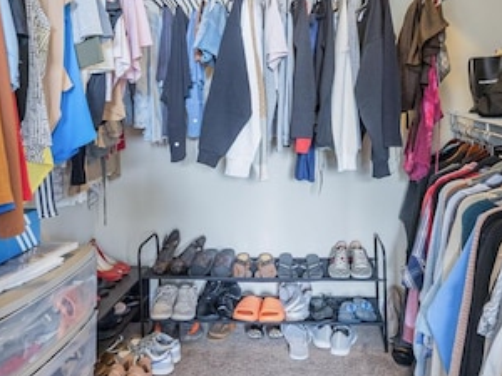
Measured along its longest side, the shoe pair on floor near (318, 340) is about 0.29 m.
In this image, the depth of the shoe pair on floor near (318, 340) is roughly 1.98 m.
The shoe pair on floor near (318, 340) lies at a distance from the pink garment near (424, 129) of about 0.96 m.
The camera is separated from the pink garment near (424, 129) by 1.81 m.
